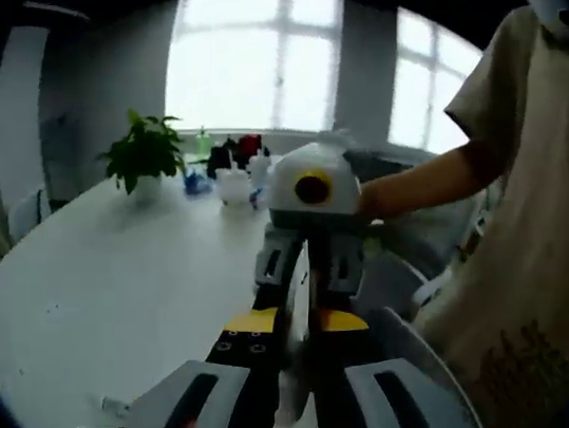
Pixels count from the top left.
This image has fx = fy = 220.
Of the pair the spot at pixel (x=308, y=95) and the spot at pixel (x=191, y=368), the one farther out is the spot at pixel (x=308, y=95).
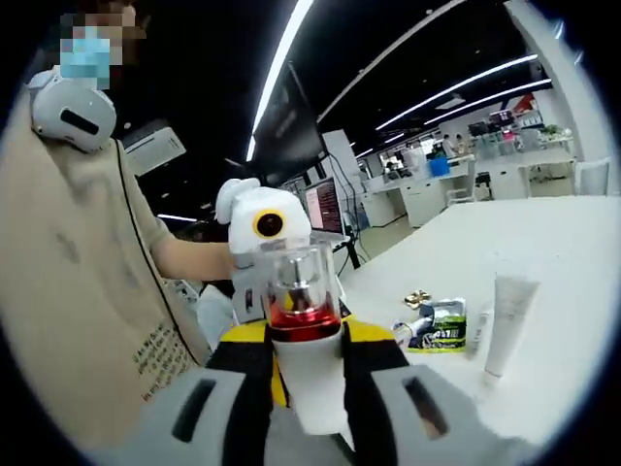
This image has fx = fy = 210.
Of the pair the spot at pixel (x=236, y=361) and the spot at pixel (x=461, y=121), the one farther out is the spot at pixel (x=461, y=121).
